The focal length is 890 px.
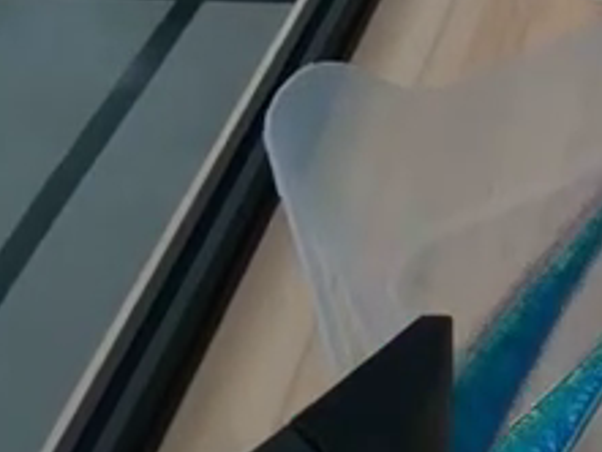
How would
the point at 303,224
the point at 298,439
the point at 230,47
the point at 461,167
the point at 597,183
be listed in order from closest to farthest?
the point at 298,439
the point at 303,224
the point at 597,183
the point at 461,167
the point at 230,47

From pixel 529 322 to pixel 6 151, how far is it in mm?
1735

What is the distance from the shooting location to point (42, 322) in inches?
60.74

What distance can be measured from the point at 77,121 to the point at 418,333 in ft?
5.98

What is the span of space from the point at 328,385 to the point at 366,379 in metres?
0.20

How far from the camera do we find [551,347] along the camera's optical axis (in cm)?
25.8

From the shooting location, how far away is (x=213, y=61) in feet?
6.00

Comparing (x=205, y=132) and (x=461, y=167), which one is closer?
(x=461, y=167)

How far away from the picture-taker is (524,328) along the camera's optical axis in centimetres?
26.3

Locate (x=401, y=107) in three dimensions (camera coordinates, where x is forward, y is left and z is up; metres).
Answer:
(0.342, -0.040, 0.046)

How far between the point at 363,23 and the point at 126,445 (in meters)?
0.20

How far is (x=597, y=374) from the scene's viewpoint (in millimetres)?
212

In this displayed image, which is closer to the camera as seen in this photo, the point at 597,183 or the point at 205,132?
the point at 597,183

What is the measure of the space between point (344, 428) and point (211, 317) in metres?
0.24

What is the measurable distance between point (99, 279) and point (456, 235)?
1319 millimetres

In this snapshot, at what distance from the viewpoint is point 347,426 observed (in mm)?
75

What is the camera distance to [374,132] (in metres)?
0.34

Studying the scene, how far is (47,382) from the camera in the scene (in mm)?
1457

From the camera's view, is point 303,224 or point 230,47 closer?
point 303,224

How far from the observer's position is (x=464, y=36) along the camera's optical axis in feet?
1.17

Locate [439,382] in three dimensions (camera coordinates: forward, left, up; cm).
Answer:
(8.6, -1.4, -1.5)

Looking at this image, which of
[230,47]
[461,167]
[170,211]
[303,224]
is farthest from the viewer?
[230,47]

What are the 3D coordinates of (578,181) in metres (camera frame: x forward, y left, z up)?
(0.292, -0.095, 0.015)
